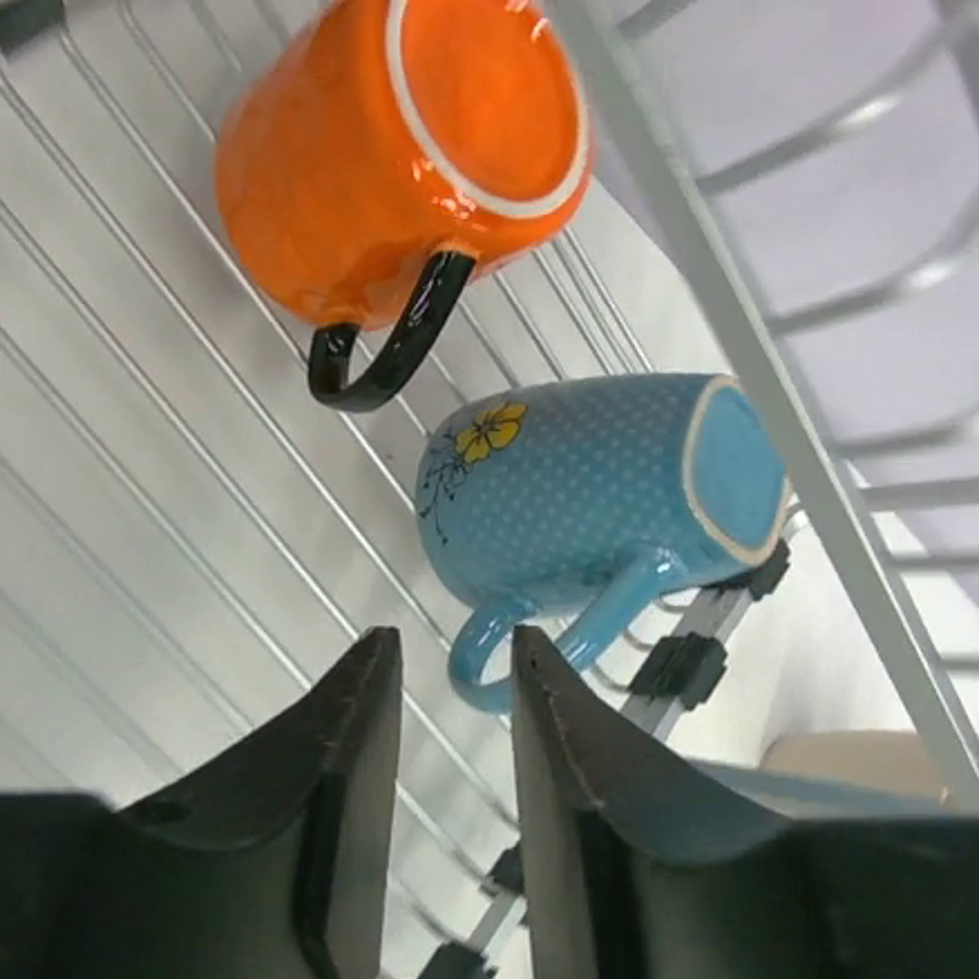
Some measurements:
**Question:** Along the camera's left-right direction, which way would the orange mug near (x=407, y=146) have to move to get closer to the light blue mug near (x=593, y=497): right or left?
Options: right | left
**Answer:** right

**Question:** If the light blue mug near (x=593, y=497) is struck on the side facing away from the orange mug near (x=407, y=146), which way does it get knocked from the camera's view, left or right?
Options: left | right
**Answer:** left

